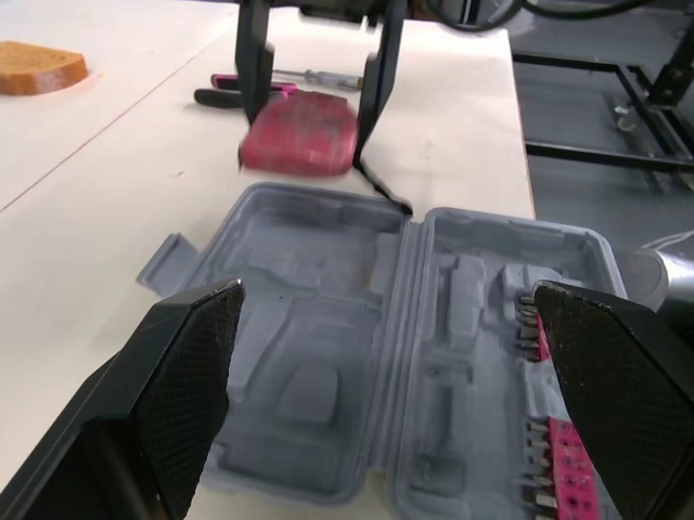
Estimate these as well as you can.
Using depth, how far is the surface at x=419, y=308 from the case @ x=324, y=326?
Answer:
Just about 0.052 m.
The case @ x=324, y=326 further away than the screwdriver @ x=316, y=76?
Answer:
Nope
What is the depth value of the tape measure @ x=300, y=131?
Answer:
0.220 m from the camera.
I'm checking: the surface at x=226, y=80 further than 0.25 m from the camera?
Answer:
Yep
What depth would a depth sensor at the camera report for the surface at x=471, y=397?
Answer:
That's 0.208 m.
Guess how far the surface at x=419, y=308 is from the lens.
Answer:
About 0.233 m from the camera.
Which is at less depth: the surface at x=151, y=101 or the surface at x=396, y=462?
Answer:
The surface at x=396, y=462, by the look of it.
